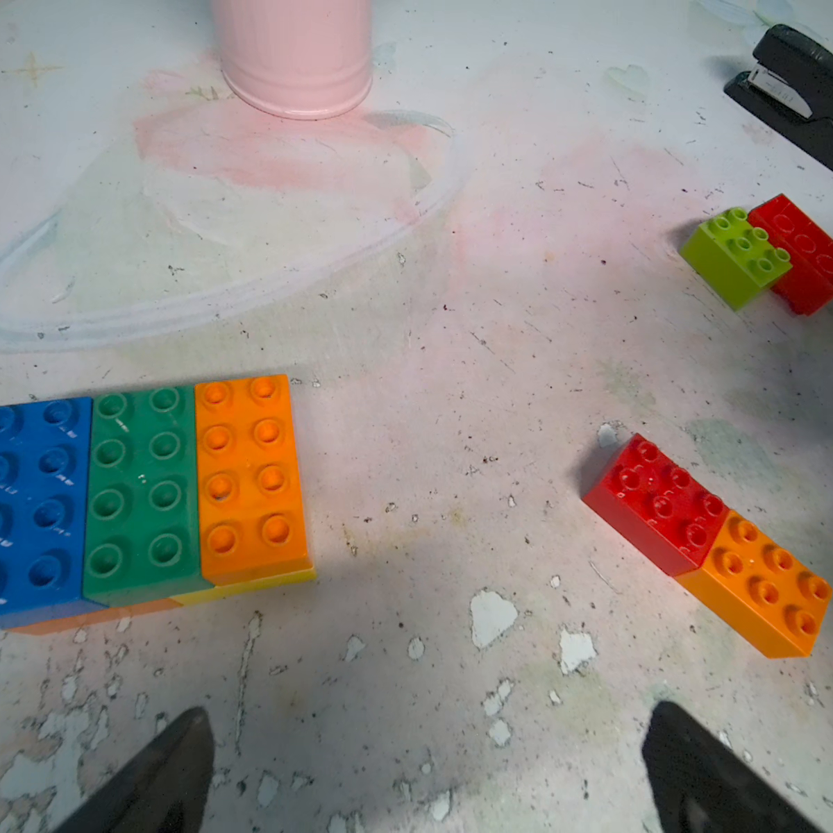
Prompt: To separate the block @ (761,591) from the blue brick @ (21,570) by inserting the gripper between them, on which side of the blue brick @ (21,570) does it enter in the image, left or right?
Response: right

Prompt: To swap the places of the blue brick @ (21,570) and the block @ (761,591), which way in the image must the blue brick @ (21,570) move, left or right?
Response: right

